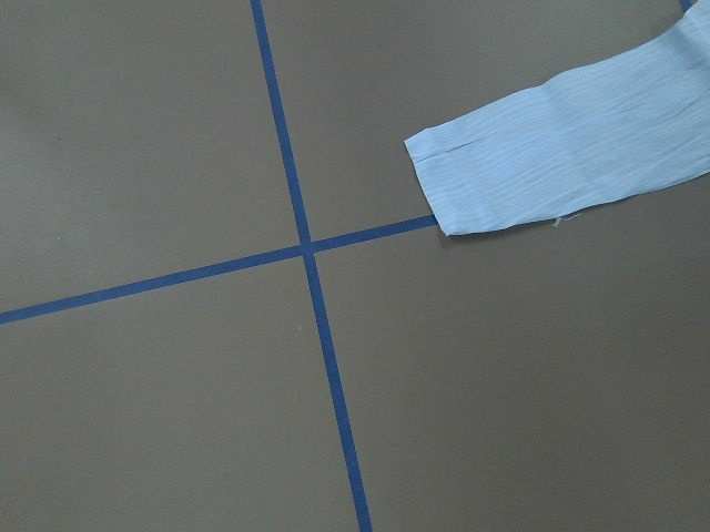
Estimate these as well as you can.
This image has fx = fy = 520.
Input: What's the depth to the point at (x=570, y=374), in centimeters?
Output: Approximately 42.5cm.
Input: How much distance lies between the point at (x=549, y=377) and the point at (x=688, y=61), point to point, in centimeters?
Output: Approximately 32.3cm.
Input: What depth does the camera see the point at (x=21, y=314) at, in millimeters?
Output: Approximately 459mm.
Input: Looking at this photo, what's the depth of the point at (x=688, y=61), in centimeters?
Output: Approximately 47.5cm.
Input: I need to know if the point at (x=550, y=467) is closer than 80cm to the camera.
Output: Yes.
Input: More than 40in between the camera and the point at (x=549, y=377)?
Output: No.
